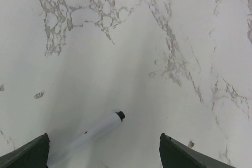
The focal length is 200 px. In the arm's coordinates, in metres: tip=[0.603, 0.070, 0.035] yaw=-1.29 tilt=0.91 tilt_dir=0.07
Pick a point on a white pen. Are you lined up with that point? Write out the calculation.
White pen: at (84, 138)
Where the gripper would land, going straight down: (98, 138)
Error right in the picture ≈ -0.012 m
Error up in the picture ≈ 0.001 m
Picture right, in the arm's axes = (cos(yaw), sin(yaw)) = (cos(-1.29), sin(-1.29)) = (0.277, -0.961)
Picture up, in the arm's axes = (-sin(yaw), cos(yaw)) = (0.961, 0.277)
Move = error right × picture right + error up × picture up = -0.012 × (0.277, -0.961) + 0.001 × (0.961, 0.277) = (-0.002, 0.012) m
Goal = tip + move = (0.603, 0.070) + (-0.002, 0.012) = (0.601, 0.082) m
Length of the move = √((-0.002)² + 0.012²) = 0.012 m
Lined up (within 0.02 m)? 0.012 < 0.02, so yes
